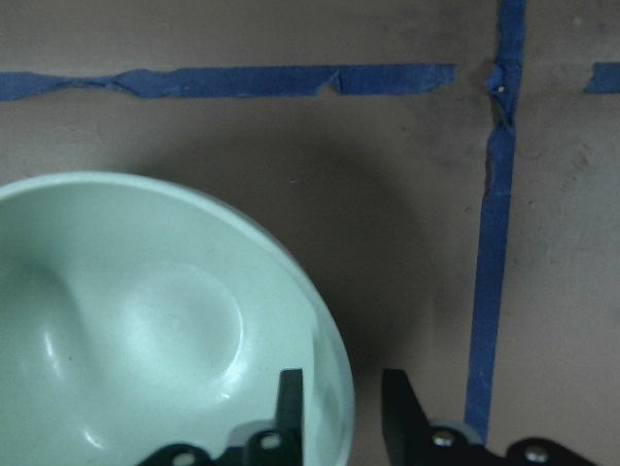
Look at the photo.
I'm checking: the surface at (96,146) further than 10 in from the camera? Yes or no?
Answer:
no
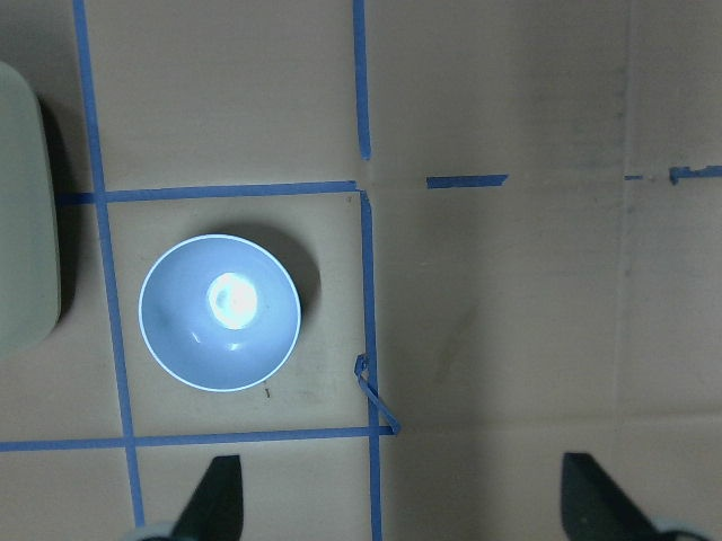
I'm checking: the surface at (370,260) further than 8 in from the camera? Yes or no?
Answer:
yes
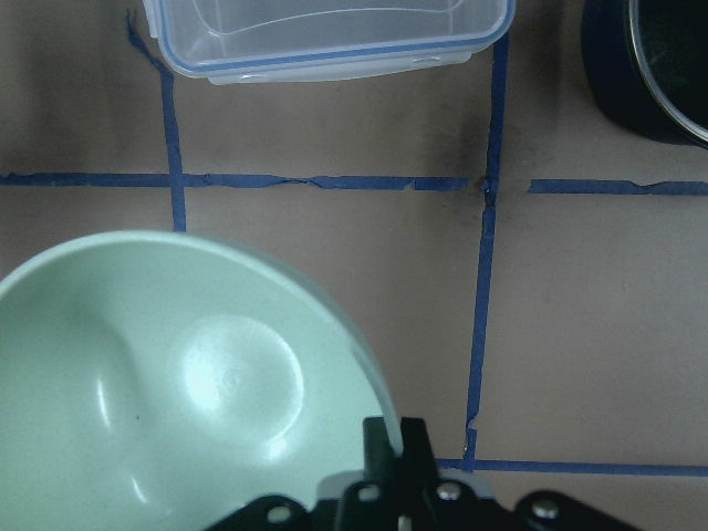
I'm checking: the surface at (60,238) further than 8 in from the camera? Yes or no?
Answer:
yes
